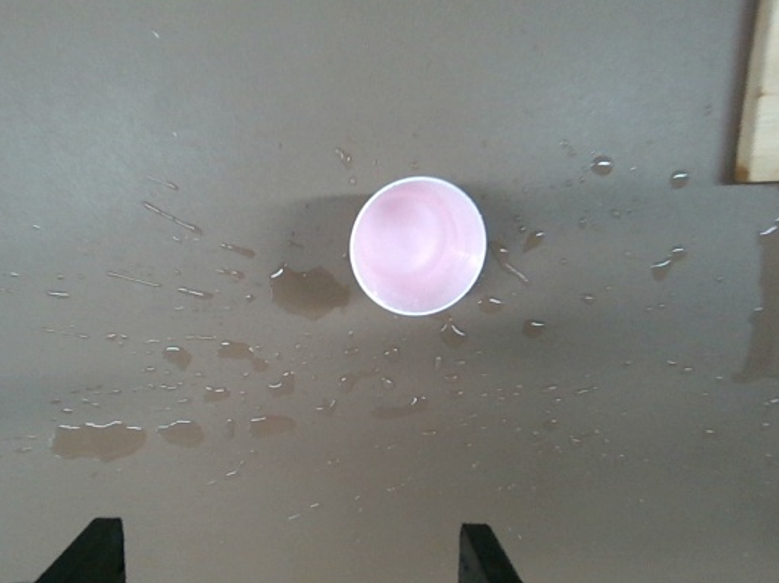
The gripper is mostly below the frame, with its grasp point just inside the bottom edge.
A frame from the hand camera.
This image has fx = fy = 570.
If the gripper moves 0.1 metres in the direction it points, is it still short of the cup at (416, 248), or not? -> yes
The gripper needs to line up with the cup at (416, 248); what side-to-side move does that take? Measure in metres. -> right by 0.069 metres
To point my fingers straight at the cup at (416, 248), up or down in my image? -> up
